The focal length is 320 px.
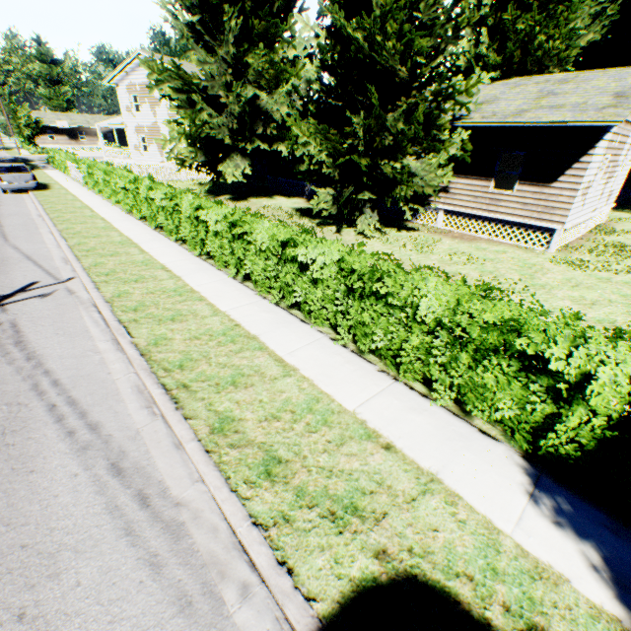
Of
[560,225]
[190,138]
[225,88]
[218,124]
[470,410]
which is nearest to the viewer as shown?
[470,410]

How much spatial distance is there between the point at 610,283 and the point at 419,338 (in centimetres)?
937

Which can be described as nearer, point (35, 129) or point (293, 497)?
point (293, 497)

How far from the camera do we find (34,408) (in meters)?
4.68

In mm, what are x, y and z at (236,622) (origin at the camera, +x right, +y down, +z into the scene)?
(-679, 2628, 2699)

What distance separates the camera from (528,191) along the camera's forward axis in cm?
1270

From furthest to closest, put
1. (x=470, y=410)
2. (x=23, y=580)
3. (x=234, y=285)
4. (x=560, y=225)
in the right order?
(x=560, y=225), (x=234, y=285), (x=470, y=410), (x=23, y=580)

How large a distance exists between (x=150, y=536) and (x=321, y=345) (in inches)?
152

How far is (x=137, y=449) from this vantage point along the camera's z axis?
4148 millimetres

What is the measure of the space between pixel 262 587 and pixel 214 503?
1.00 m

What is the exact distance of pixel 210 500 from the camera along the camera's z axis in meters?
3.60

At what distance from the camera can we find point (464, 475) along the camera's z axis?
152 inches

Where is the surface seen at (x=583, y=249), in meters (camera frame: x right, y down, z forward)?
(11.27, -2.76, 13.28)

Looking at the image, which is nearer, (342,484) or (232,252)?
(342,484)

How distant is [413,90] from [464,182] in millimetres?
4569

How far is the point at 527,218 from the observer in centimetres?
1300

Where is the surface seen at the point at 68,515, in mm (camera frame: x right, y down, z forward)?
(-2662, 2152, 3400)

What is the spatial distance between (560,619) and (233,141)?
71.8 feet

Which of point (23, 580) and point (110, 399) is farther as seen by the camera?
point (110, 399)

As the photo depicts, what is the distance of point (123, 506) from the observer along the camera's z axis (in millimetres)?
3504

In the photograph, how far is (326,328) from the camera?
676 centimetres

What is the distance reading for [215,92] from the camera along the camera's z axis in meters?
17.0

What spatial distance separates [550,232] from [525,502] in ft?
41.6
